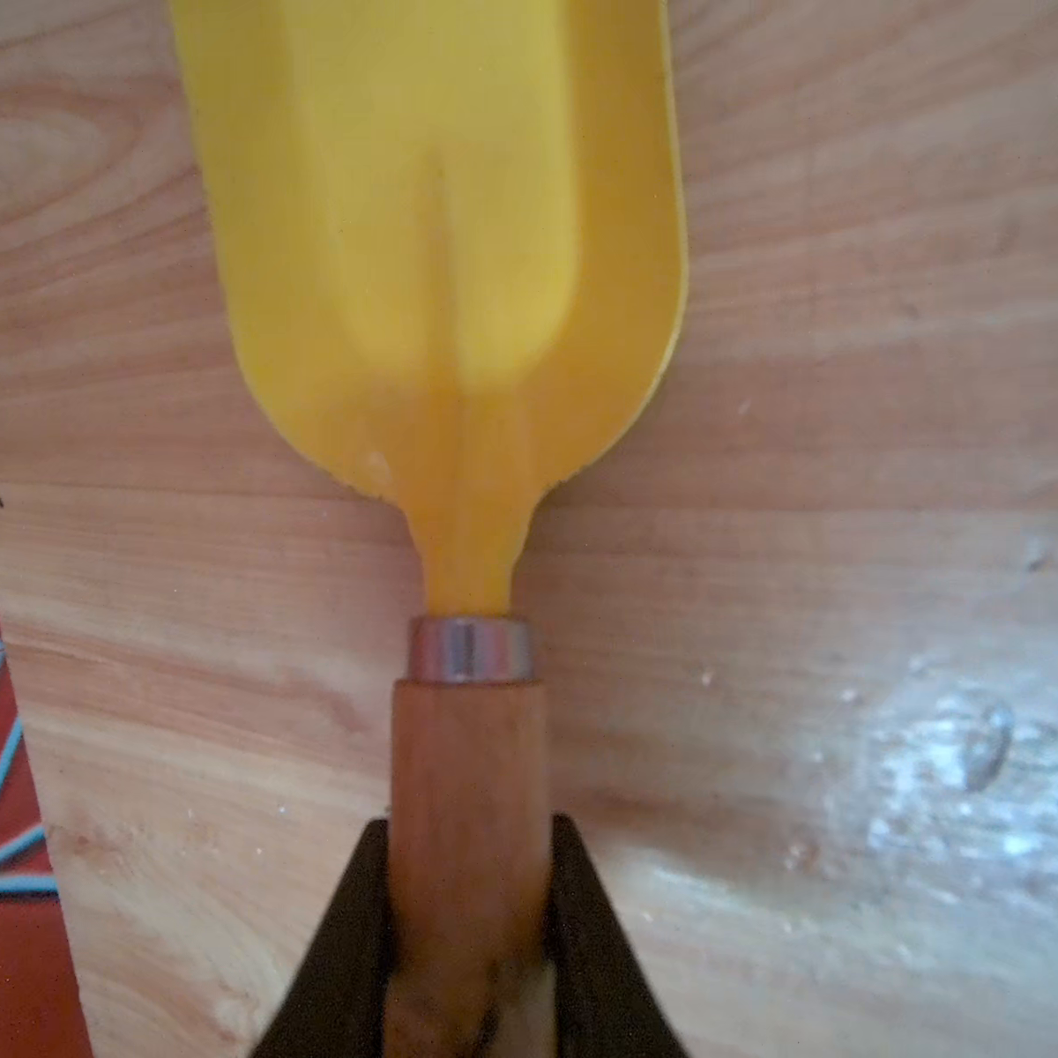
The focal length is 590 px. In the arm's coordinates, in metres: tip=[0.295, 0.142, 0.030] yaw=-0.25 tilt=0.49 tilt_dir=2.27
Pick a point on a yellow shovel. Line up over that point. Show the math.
Yellow shovel: at (433, 228)
Where the gripper would land: (466, 846)
Error right in the image: about -0.010 m
Error up in the image: about 0.090 m
Image right, in the arm's axes = (cos(yaw), sin(yaw)) = (cos(-0.25), sin(-0.25)) = (0.969, -0.247)
Image up, in the arm's axes = (-sin(yaw), cos(yaw)) = (0.247, 0.969)
Move = error right * image right + error up * image up = -0.010 * (0.969, -0.247) + 0.090 * (0.247, 0.969) = (0.013, 0.090) m
Goal = tip + move = (0.295, 0.142) + (0.013, 0.090) = (0.308, 0.232) m
Length of the move = sqrt(0.013^2 + 0.090^2) = 0.091 m
Lined up before the move (within 0.02 m)? 0.091 >= 0.02, so no
